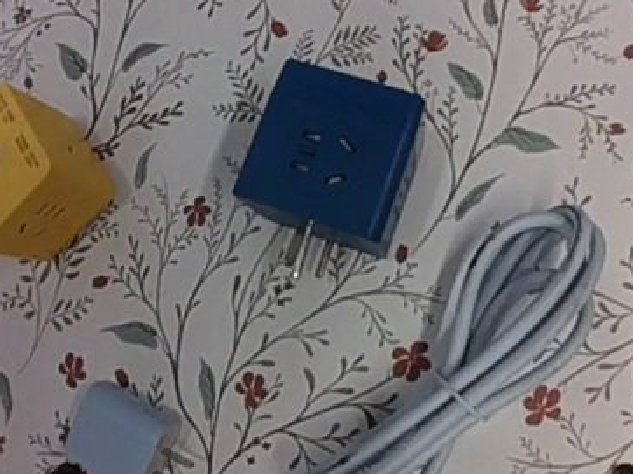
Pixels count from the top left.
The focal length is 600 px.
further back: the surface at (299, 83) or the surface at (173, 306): the surface at (173, 306)
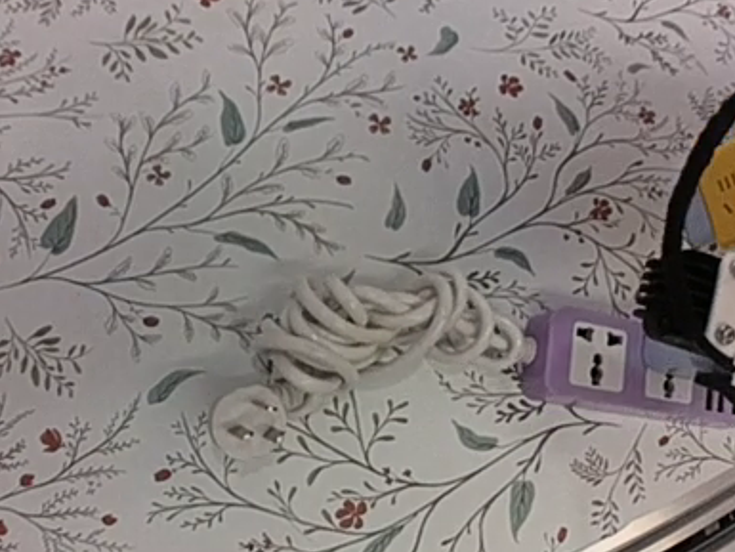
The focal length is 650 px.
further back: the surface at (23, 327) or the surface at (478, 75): the surface at (478, 75)
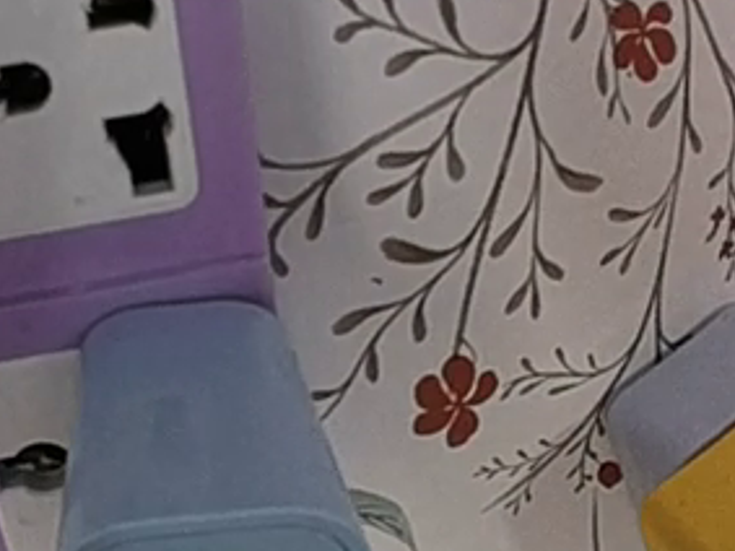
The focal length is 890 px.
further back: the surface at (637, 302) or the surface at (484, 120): the surface at (637, 302)
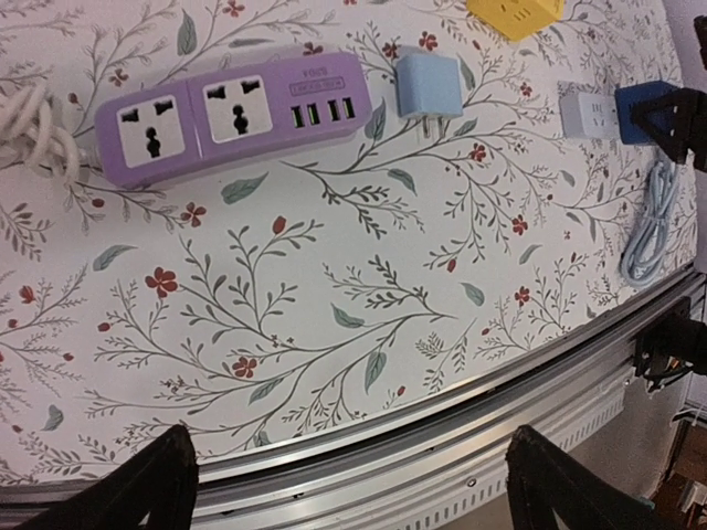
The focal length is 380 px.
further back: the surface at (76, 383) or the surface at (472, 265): the surface at (472, 265)
